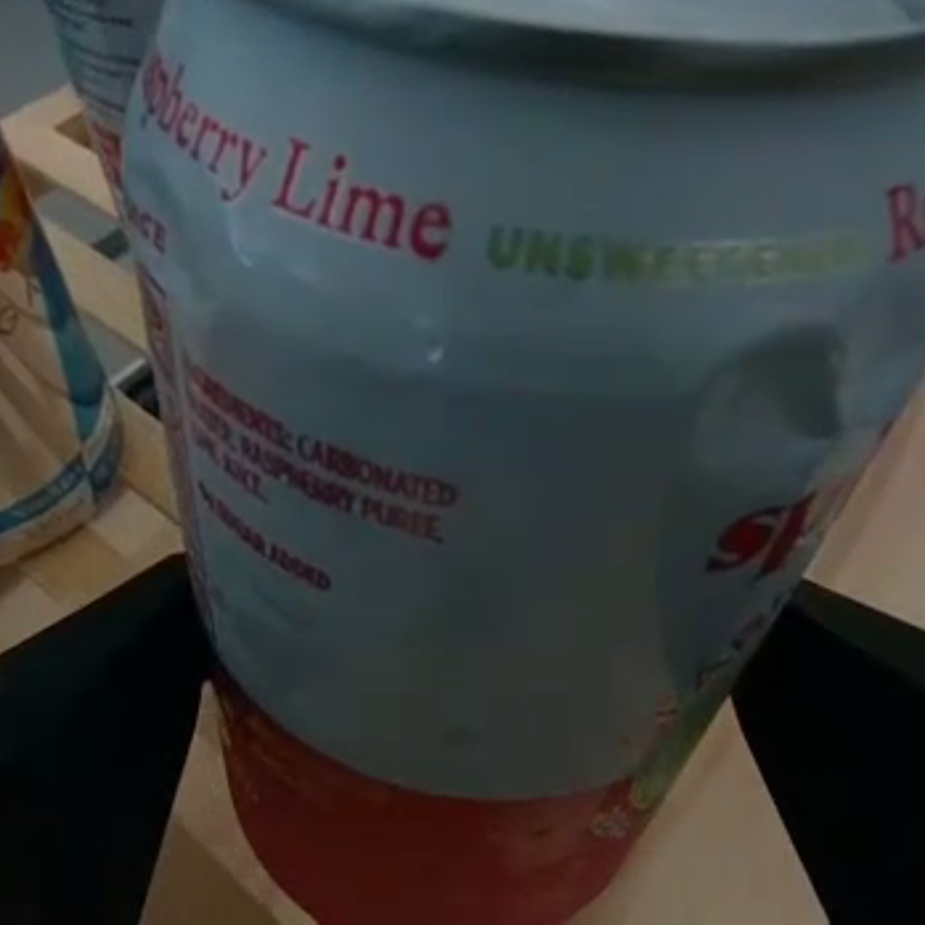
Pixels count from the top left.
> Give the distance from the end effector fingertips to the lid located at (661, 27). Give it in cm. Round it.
Around 8 cm
